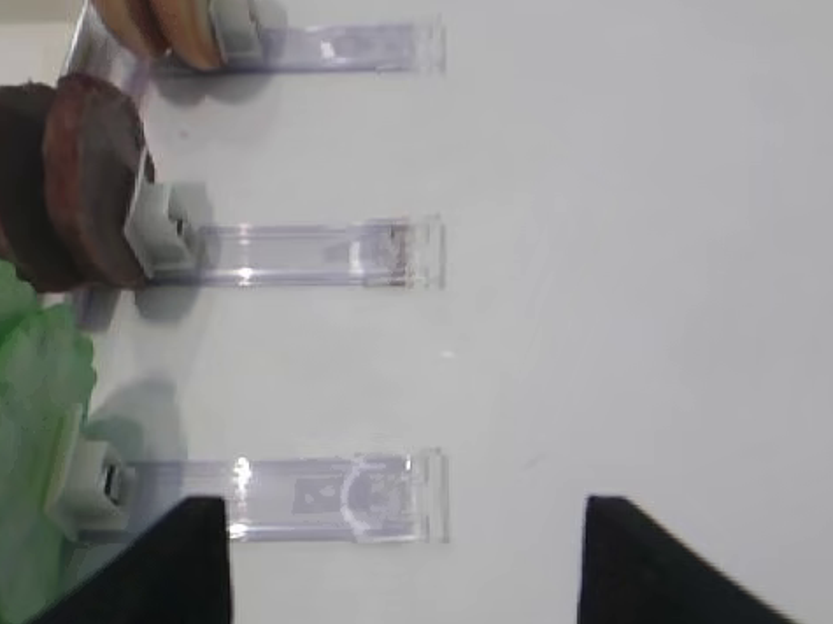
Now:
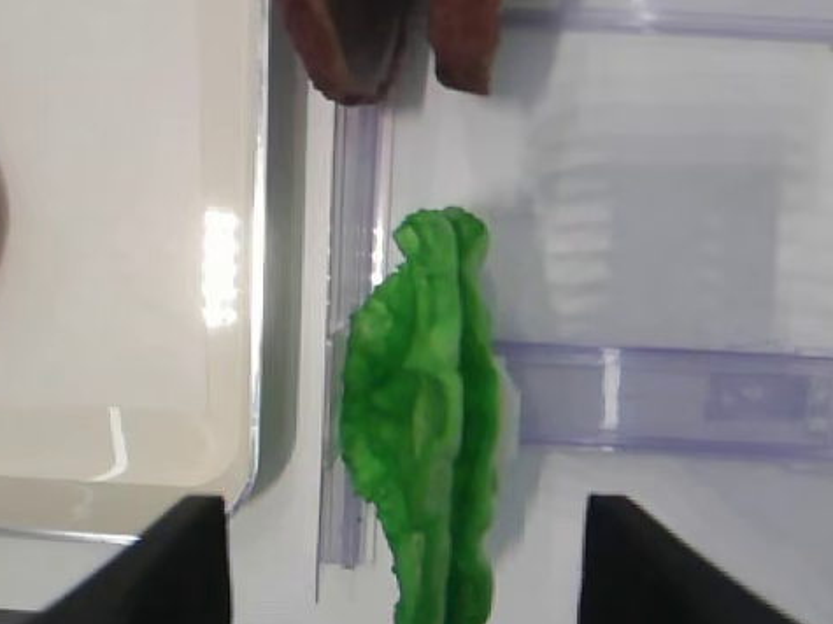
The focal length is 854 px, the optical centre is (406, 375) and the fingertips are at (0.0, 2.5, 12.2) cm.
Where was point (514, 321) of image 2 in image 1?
[153, 450]
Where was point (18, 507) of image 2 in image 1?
out of view
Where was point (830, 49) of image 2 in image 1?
[364, 288]
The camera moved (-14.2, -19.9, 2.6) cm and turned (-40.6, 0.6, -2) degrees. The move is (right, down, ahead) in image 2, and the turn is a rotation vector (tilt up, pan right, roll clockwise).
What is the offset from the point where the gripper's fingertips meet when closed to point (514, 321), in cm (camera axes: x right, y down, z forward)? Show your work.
Same point in image 1: (153, 450)
Lens distortion: small
With the camera's turn undone = (153, 450) rotated by (40.6, -0.6, 2) degrees = (93, -250)
Disparity in y = -250 - 321 = -571 px
Pixels from centre = -250 - 375 = -625 px
Depth = (focal length × move down - pixels from centre × move ahead) / disparity = (854 × (-19.9) - (-625) × 2.6) / (-571) = (-16994.6 - (-1625)) / (-571) = -15369.6 / (-571) = 26.9 cm
Right of the camera = (x - centre x) × depth / focal length = (514 - 406) × 26.9 / 854 = 3.4 cm
Down from the camera = (y - centre y) × depth / focal length = (321 - 375) × 26.9 / 854 = -1.7 cm
Offset = (right, down, depth) - fingertips = (3.4, -1.7, 26.9) - (0.0, 2.5, 12.2) = (3.4, -4.2, 14.7) cm
Between the fingers? no
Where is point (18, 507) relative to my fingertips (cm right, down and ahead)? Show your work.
Same point in image 1: out of view, so can't triangulate
Depth by eye ≈ 27.3 cm
Right of the camera = (x - centre x) × depth / focal length = (18 - 406) × 27.3 / 854 = -12.4 cm
Down from the camera = (y - centre y) × depth / focal length = (507 - 375) × 27.3 / 854 = 4.2 cm
Offset = (right, down, depth) - fingertips = (-12.4, 4.2, 27.3) - (0.0, 2.5, 12.2) = (-12.4, 1.7, 15.1) cm
Between the fingers? no
